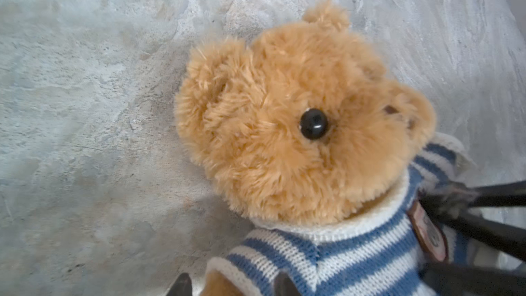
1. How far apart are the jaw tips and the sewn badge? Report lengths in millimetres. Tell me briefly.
128mm.
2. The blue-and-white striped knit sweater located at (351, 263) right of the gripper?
Yep
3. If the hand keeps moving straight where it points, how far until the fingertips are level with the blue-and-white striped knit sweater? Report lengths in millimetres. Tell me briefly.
22mm in the pointing direction.
